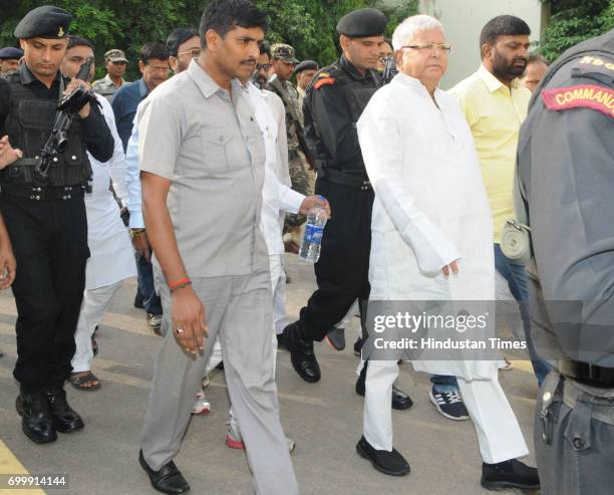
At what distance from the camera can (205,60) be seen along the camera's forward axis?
3318 millimetres

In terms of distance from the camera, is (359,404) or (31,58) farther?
(359,404)

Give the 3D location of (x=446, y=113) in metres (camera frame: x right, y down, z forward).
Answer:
(0.67, -0.64, 3.81)

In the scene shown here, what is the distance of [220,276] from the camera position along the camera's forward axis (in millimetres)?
3344

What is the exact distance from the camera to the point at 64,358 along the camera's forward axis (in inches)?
170

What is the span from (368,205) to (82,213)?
1.65 metres

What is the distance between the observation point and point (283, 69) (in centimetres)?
814

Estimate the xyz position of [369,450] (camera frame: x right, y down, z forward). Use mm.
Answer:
(314, 1014, 3982)

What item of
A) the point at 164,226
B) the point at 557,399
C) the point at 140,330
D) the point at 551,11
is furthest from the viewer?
the point at 551,11

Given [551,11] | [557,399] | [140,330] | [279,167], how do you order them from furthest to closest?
[551,11] > [140,330] > [279,167] > [557,399]

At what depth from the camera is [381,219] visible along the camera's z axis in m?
3.90

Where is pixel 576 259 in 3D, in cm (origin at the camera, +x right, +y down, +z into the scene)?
(49, 2, 145)

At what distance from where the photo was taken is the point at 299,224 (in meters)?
7.43

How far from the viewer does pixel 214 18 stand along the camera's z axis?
327 centimetres

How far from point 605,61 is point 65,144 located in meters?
3.02

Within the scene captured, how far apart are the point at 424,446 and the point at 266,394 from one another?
1.31m

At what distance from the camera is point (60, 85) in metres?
4.12

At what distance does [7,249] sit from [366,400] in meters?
1.88

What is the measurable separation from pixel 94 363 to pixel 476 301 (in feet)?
9.25

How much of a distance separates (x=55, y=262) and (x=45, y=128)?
69 centimetres

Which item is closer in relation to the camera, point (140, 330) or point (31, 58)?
point (31, 58)

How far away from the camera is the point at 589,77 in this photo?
1.54 m
